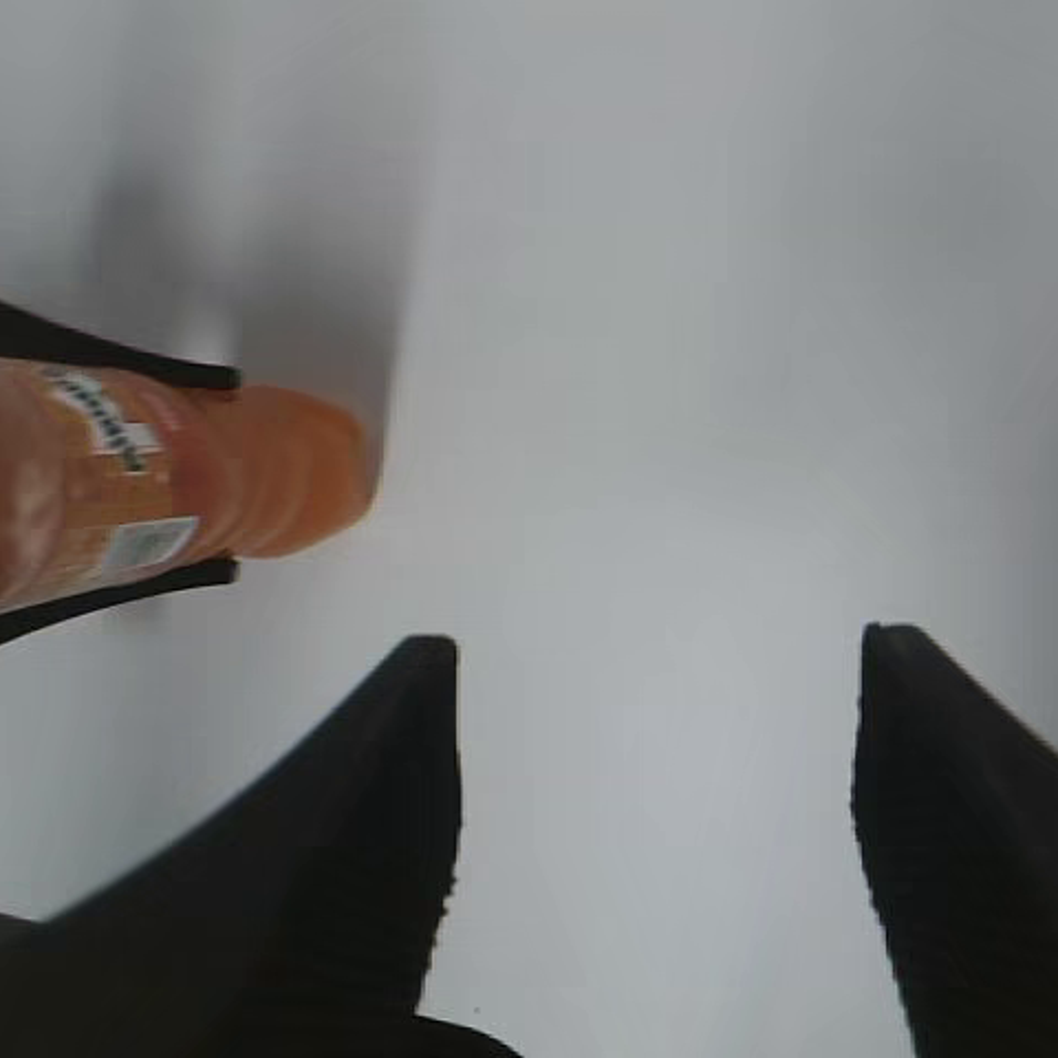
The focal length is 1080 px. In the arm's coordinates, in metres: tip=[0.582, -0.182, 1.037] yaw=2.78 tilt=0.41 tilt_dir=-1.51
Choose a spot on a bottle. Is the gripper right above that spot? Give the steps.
Bottle: pixel (104, 479)
Where the gripper would land: (777, 521)
Gap right in the image ≈ -0.147 m
Gap up in the image ≈ 0.021 m
Image right, in the arm's axes = (cos(yaw), sin(yaw)) = (cos(2.78), sin(2.78)) = (-0.935, 0.354)
Image up, in the arm's axes = (-sin(yaw), cos(yaw)) = (-0.354, -0.935)
Move = gap right · image right + gap up · image up = -0.147 · (-0.935, 0.354) + 0.021 · (-0.354, -0.935) = (0.130, -0.072) m
Goal = tip + move = (0.582, -0.182) + (0.130, -0.072) = (0.712, -0.254) m
Distance to move = √(0.130² + (-0.072)²) = 0.149 m
Lined up (within 0.02 m)? 0.149 ≥ 0.02, so no
